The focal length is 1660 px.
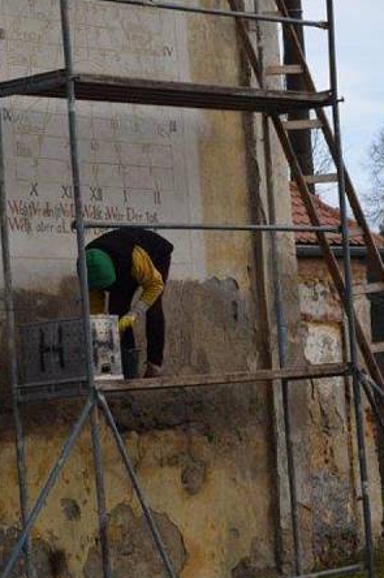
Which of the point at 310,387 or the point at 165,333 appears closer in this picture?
the point at 165,333

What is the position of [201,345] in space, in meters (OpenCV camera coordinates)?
(0.07, 0.43, 12.47)

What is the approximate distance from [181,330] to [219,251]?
733 mm

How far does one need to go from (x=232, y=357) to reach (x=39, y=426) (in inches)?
79.0

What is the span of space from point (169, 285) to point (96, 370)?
5.85 feet

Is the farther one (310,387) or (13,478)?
(310,387)

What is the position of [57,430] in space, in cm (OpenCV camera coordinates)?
(-92, 97, 1136)

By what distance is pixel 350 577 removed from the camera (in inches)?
603

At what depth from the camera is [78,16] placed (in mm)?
11924

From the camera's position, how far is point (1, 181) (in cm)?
1102

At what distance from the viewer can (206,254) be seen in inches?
495

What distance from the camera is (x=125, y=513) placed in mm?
11712

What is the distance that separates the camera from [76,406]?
11458mm

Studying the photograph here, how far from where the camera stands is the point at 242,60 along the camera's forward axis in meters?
13.0

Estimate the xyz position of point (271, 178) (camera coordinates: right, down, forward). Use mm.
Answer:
(624, -864, 13022)

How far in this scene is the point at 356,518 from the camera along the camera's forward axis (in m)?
18.8

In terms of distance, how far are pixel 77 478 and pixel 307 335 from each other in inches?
313

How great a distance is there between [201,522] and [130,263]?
7.34ft

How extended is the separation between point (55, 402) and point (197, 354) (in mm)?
1495

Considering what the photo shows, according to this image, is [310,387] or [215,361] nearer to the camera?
[215,361]

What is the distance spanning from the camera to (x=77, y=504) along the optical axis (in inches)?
449
